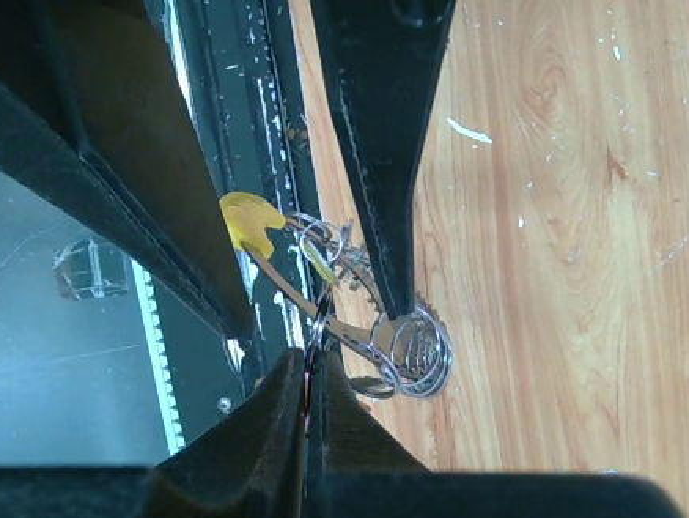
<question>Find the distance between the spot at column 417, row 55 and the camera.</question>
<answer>The spot at column 417, row 55 sits about 0.081 metres away.</answer>
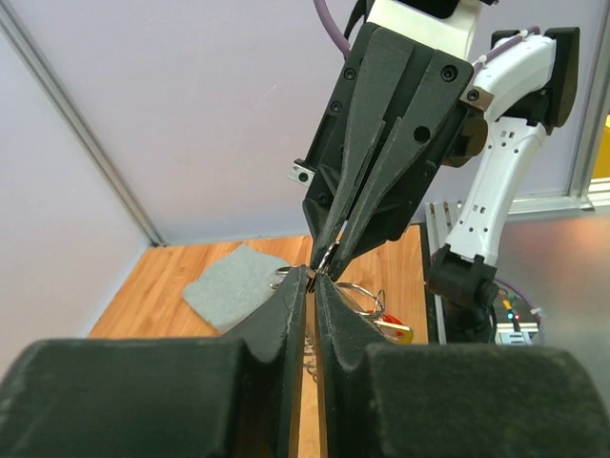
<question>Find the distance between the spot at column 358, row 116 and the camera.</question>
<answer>The spot at column 358, row 116 sits about 0.174 metres away.</answer>
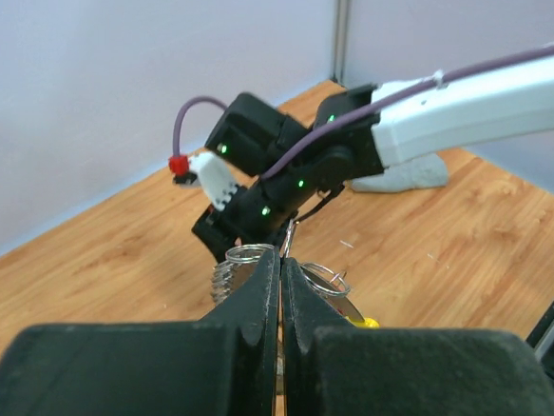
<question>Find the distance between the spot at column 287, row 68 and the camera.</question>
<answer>The spot at column 287, row 68 sits about 0.919 metres away.</answer>
